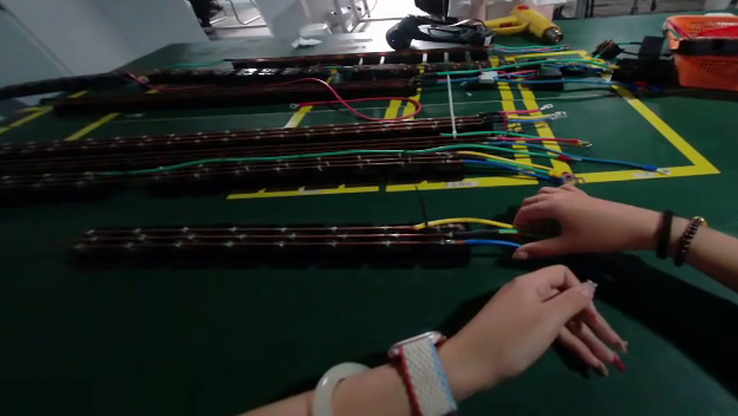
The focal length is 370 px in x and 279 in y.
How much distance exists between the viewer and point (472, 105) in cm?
62.2

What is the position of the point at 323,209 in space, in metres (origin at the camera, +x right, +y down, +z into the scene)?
(-0.051, -0.001, 0.480)

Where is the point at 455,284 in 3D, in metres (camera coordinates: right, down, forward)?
(0.083, 0.091, 0.379)

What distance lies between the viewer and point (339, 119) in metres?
0.633

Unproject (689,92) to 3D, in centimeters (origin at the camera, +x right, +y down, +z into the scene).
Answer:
(55.1, -24.5, 50.2)

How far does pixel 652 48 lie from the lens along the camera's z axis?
60.4cm

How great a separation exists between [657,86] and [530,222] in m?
0.496

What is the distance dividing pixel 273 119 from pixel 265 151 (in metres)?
0.160

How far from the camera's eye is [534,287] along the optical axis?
0.974 ft

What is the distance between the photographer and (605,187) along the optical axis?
41.4cm

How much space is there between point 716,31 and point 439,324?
2.576 feet

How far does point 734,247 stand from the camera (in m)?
0.236

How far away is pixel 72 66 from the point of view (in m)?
1.174

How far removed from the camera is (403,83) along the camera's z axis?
676 mm

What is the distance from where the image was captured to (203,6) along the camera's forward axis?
12.358ft
